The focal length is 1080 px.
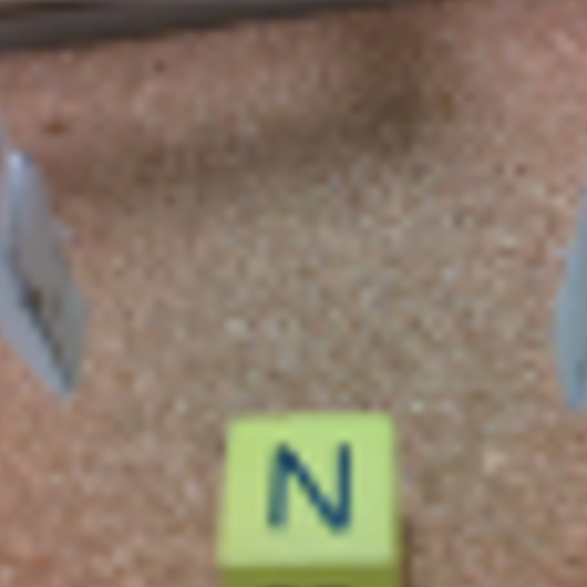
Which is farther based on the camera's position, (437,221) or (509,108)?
(509,108)

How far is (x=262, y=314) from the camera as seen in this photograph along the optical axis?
29.3cm

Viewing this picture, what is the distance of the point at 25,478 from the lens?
0.26 metres

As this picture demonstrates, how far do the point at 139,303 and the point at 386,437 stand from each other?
0.345 ft

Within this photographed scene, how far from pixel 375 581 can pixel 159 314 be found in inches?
4.61

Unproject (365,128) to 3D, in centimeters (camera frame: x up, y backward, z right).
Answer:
(5.2, -34.3, 2.3)

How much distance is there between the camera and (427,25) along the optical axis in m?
0.38

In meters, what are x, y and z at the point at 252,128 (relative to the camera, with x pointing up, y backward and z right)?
(0.052, -0.347, -0.013)

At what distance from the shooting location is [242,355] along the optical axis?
0.930 feet

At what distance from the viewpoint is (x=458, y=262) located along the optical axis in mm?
299

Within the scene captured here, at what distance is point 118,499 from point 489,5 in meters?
0.23

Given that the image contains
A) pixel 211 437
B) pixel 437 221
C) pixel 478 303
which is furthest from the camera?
pixel 437 221

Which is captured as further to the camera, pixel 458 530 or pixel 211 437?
pixel 211 437

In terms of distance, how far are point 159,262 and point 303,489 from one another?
0.12 m

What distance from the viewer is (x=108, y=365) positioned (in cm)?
28.5

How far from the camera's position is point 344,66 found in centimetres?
36.6

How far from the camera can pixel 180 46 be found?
38.0 cm

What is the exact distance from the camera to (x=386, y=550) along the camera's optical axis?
20.0 centimetres

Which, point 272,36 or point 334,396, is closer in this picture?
point 334,396

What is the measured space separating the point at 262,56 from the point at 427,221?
9.8cm

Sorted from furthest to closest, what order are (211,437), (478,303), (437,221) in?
(437,221)
(478,303)
(211,437)

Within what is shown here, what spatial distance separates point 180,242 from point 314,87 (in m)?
0.08

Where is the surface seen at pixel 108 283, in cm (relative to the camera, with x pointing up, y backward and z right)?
(0.3, -30.6, -5.1)
